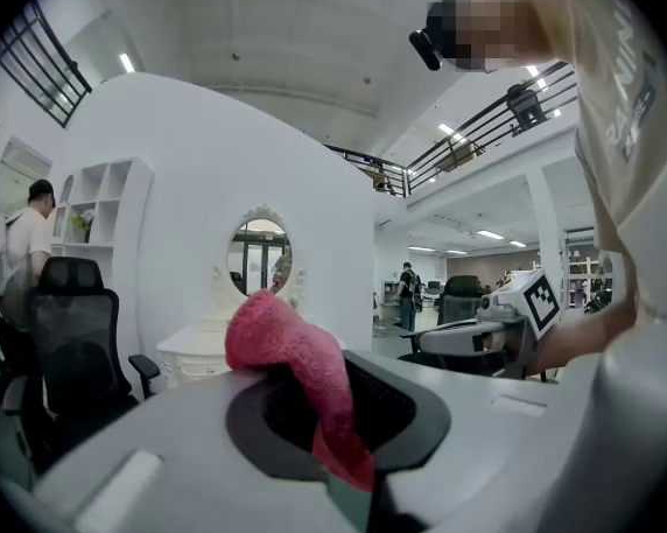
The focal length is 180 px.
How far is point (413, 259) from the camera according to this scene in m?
5.559

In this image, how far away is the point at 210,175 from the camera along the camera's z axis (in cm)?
110.4

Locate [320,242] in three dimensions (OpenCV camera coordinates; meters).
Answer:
(-0.105, -0.192, 1.356)

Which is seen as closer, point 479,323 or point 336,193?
point 479,323

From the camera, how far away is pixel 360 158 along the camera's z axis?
349.8cm

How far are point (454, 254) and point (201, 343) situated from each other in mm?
7283

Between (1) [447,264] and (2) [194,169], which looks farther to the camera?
(1) [447,264]

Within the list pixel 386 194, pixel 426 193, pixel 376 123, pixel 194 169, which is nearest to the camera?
pixel 194 169

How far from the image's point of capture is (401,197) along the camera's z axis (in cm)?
371.0

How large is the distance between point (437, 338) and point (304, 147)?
1.689m

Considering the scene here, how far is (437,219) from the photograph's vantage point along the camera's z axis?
3915 millimetres

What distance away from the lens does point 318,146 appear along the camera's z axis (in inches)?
55.78

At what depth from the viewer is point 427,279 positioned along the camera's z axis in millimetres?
5653

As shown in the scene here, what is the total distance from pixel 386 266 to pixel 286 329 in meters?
4.987

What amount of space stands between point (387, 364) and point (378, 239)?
4.906m

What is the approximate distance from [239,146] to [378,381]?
1.721m

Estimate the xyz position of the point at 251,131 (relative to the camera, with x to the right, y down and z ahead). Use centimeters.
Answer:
(-71.1, -117.8, 121.5)

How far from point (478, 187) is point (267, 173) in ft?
9.572

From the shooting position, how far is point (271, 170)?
1.254 metres

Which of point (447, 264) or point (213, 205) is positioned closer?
point (213, 205)

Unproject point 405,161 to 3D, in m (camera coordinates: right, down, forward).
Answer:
(2.434, -3.553, 5.192)

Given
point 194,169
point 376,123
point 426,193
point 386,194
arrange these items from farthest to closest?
1. point 376,123
2. point 386,194
3. point 426,193
4. point 194,169

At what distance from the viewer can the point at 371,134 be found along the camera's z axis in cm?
474.3
